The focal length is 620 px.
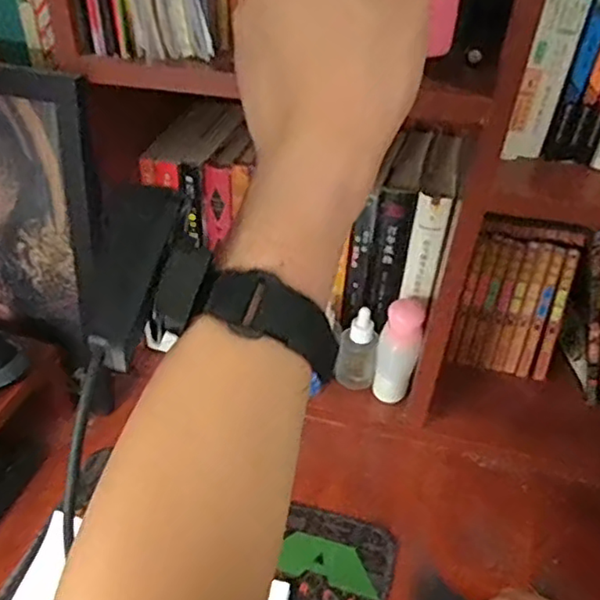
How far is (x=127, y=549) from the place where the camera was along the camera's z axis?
201mm

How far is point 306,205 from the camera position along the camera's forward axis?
25.9 centimetres

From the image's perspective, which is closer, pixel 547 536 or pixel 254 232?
pixel 254 232

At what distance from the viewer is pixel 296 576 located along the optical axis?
1.635 feet

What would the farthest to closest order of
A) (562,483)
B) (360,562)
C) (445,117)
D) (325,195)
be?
(562,483) > (360,562) > (445,117) > (325,195)

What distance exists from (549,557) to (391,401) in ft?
0.643

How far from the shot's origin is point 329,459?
60.9cm

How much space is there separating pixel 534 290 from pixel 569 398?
0.131m

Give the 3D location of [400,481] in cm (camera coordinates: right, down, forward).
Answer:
(9.6, 17.6, 59.5)

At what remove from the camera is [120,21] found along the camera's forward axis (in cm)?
45.1

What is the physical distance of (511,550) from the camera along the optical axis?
0.545 m

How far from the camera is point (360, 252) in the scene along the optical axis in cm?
60.2

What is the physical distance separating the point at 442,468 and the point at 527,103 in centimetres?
33.6

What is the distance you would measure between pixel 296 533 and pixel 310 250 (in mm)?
351

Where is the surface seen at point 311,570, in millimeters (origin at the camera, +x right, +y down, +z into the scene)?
(10, 227, 503)

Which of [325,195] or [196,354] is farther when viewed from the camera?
[325,195]

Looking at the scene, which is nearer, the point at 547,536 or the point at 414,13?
the point at 414,13

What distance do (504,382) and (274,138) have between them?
0.493 metres

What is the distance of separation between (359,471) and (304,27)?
17.01 inches

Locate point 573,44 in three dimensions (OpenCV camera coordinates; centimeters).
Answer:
(17.8, -16.6, 44.6)

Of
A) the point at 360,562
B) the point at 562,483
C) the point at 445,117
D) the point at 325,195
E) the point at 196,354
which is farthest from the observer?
the point at 562,483

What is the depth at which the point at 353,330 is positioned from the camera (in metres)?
0.622

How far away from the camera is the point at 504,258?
0.604 m
